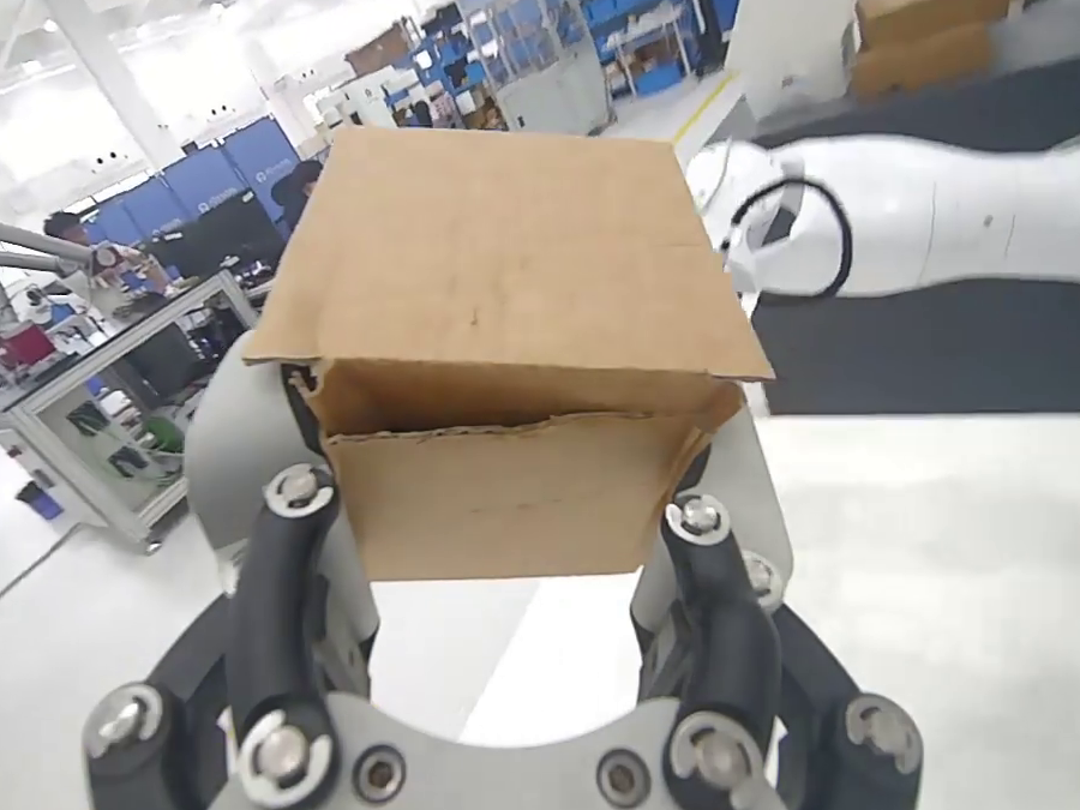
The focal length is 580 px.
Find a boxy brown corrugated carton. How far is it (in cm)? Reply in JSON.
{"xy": [523, 330], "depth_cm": 9.8}
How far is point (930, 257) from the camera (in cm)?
38.3
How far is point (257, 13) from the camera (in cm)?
730.5
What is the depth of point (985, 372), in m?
1.146
